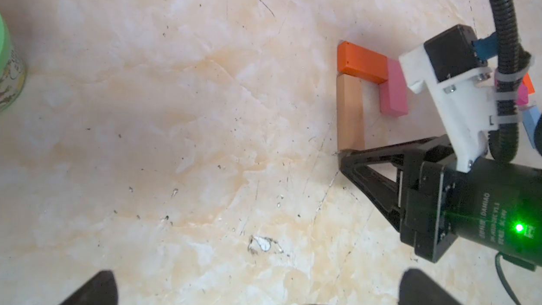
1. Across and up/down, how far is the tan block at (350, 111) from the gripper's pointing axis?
right: 9.6 cm, then down: 3.8 cm
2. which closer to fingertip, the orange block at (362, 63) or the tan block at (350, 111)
the tan block
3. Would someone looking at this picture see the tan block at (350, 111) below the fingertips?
no
